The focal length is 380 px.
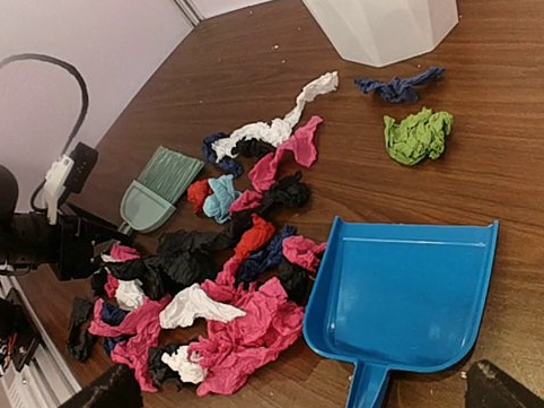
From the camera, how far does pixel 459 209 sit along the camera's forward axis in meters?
0.259

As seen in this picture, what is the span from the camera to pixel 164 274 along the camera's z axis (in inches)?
13.29

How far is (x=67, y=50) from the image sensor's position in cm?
68.0

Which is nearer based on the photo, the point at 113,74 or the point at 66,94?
the point at 66,94

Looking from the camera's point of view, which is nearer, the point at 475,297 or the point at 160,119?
the point at 475,297

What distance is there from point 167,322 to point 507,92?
369 mm

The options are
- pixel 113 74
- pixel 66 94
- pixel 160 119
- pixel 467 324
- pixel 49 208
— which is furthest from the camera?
pixel 113 74

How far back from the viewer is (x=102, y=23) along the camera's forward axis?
0.726 m

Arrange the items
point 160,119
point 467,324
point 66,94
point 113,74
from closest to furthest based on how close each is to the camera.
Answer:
point 467,324 → point 160,119 → point 66,94 → point 113,74

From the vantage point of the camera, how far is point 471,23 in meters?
0.363

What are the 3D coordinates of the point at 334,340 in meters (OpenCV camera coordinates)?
(0.043, 0.095, 0.254)

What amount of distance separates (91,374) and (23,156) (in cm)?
49.9

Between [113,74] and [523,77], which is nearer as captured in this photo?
[523,77]

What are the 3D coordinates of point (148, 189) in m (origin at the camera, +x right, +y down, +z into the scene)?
(-0.162, -0.018, 0.485)

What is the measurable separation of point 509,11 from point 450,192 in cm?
25.9

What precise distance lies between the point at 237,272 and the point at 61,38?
2.195ft

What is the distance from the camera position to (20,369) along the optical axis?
17.06 inches

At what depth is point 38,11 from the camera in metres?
0.614

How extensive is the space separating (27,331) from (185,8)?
0.788 metres

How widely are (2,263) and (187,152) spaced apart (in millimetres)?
277

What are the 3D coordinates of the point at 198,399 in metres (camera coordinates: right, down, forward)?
(-0.062, 0.160, 0.285)

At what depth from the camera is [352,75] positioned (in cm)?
41.5

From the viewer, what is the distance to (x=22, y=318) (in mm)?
494
